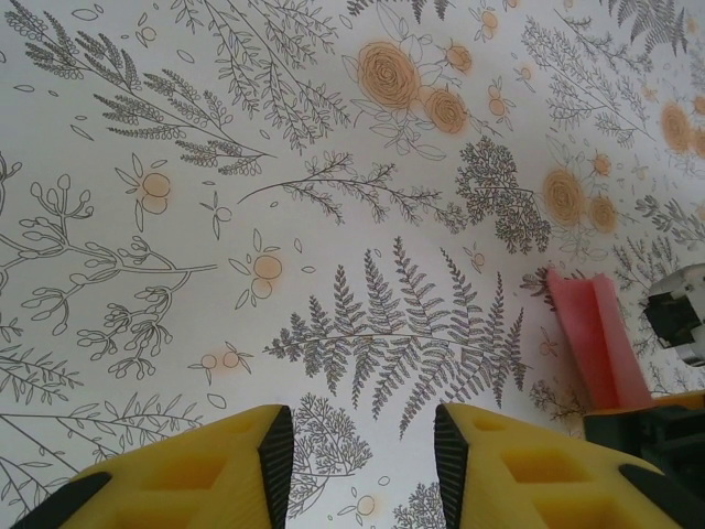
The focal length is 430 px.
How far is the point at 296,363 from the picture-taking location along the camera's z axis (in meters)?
0.20

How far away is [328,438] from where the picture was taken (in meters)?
0.20

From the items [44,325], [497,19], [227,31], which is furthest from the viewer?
[497,19]

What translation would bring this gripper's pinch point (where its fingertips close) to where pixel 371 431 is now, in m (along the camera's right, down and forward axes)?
(0.006, 0.047, 0.116)

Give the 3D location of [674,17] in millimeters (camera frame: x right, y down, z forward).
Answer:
(295, -229, 394)

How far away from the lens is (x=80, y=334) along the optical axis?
161 mm

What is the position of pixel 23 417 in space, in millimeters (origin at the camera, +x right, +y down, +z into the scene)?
(-118, 54, 151)

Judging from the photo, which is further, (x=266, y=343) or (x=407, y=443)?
(x=407, y=443)

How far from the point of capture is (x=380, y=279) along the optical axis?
22.2 centimetres

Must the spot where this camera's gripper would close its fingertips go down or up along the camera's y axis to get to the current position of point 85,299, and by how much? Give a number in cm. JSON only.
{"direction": "up", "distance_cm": 2.1}

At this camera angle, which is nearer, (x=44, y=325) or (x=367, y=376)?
(x=44, y=325)

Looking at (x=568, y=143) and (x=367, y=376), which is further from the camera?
(x=568, y=143)

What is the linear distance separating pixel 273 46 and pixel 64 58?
9.0 cm

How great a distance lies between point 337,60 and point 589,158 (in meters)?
0.20

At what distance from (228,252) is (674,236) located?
1.171 ft

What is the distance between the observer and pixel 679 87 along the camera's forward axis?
382mm

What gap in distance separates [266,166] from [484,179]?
0.444 feet

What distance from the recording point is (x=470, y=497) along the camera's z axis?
68 millimetres

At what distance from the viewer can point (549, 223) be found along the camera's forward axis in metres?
0.28

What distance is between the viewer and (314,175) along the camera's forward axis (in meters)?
0.21

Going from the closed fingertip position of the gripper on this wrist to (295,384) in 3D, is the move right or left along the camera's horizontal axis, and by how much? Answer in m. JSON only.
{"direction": "left", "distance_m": 0.029}

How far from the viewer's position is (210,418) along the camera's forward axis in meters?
0.18

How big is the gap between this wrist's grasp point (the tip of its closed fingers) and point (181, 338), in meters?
0.11

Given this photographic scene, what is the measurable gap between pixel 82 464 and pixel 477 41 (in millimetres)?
307

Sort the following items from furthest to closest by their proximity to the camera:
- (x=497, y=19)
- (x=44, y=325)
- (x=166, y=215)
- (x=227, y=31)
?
1. (x=497, y=19)
2. (x=227, y=31)
3. (x=166, y=215)
4. (x=44, y=325)

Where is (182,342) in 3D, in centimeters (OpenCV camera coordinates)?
(-7.2, 3.2, 17.7)

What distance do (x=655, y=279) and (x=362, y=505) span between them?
0.28 metres
